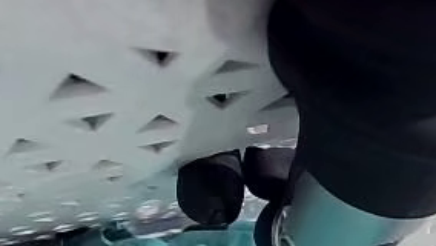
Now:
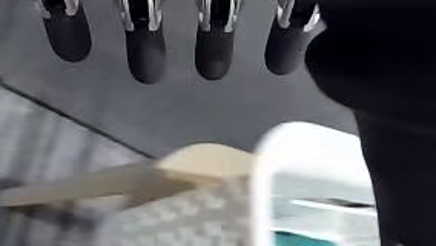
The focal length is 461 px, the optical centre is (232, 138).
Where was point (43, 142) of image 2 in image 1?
out of view
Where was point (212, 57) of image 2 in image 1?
moved
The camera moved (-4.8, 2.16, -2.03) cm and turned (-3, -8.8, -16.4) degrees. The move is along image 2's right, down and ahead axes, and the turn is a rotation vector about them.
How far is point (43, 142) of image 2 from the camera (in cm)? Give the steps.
Match in image 1: out of view, so can't triangulate
Estimated depth ≈ 65.1 cm
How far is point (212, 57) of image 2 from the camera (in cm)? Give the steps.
Match in image 1: it moved, so can't triangulate
Estimated depth ≈ 18.5 cm
